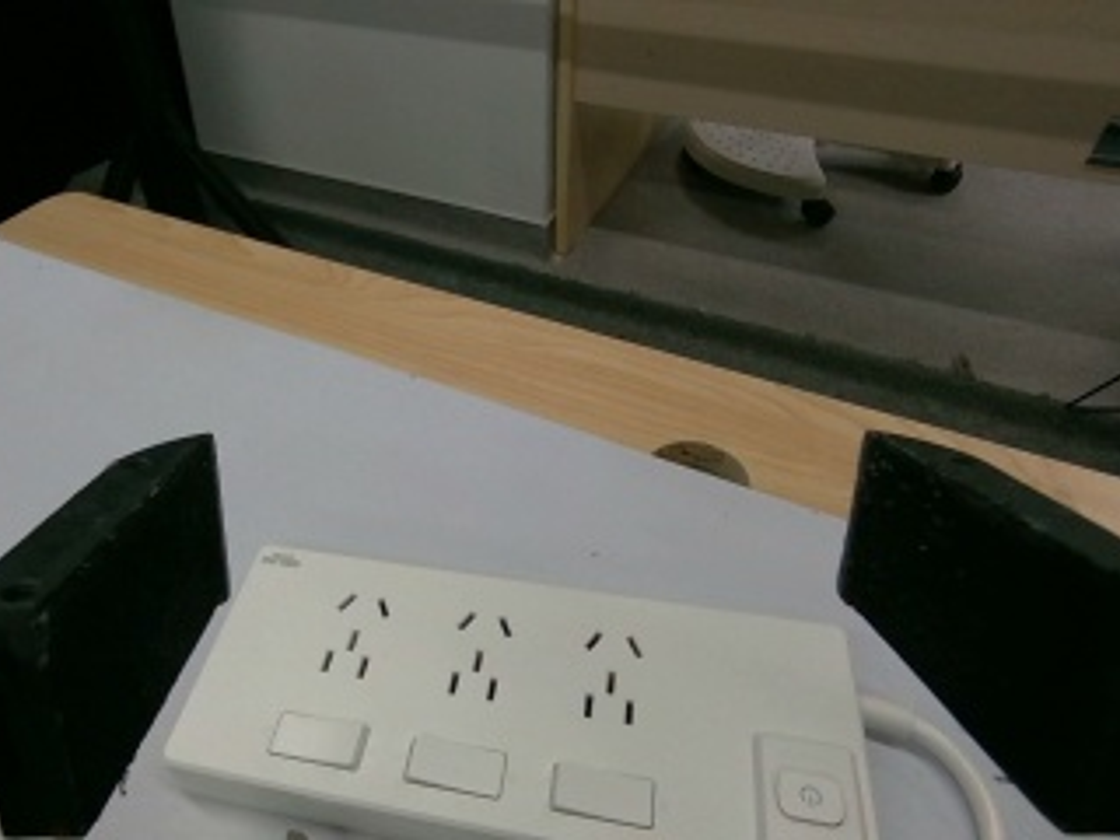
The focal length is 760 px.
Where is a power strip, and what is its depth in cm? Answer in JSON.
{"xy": [425, 701], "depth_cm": 24.5}
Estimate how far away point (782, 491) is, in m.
0.36
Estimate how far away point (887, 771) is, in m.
0.24
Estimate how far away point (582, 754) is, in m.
0.23
